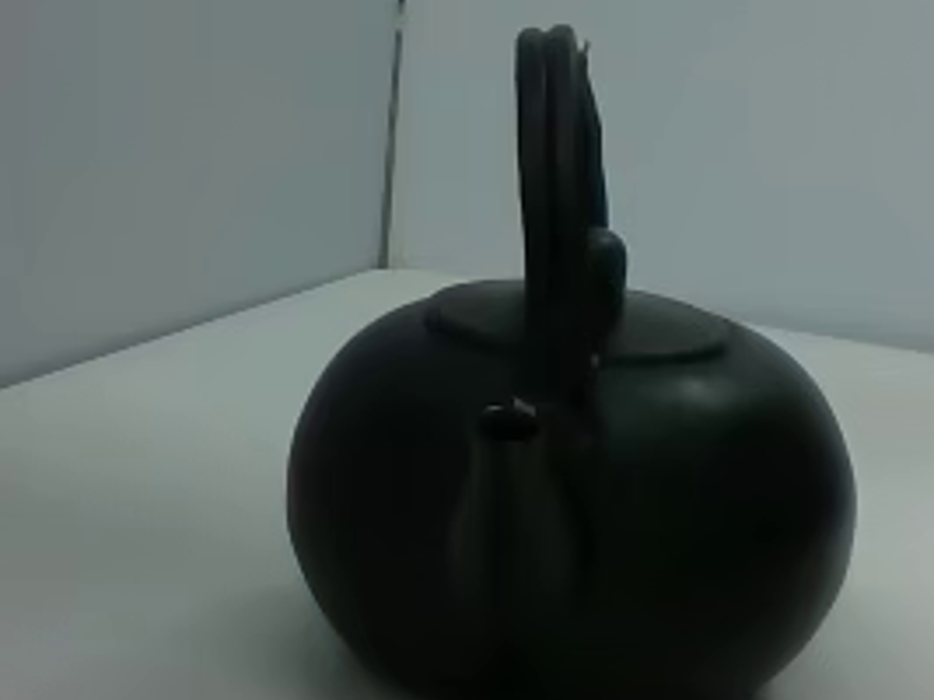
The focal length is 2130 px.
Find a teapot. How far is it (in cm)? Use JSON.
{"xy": [582, 491], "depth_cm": 45.1}
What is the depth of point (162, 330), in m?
0.828
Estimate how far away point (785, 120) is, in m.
0.876
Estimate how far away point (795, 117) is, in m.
0.874
